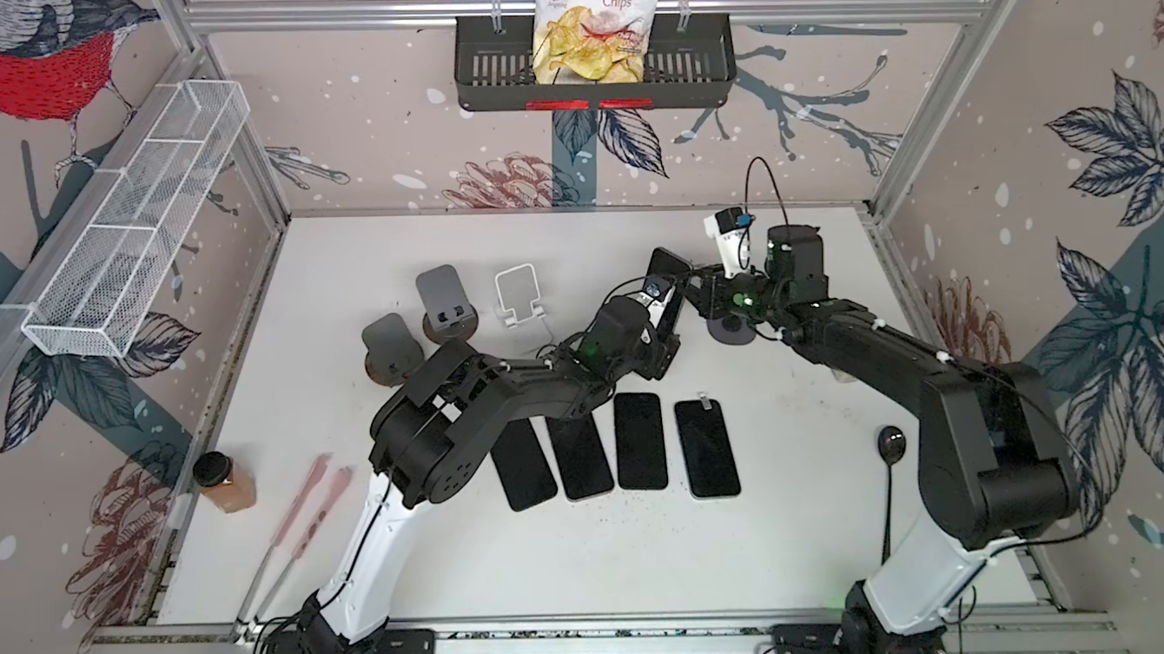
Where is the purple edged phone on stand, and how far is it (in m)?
(583, 467), 0.896 m
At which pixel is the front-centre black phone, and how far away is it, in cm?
(703, 432), 94.3 cm
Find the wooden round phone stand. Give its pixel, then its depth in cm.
(449, 314), 101.1 cm
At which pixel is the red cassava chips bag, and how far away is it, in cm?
(591, 25), 88.0 cm
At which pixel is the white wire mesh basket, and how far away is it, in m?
(91, 296), 0.716 m
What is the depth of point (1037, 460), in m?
0.489
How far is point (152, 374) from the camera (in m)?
0.900
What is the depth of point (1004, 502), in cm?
47.7
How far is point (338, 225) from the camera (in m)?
1.254
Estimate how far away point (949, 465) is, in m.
0.493
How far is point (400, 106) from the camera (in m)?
1.098
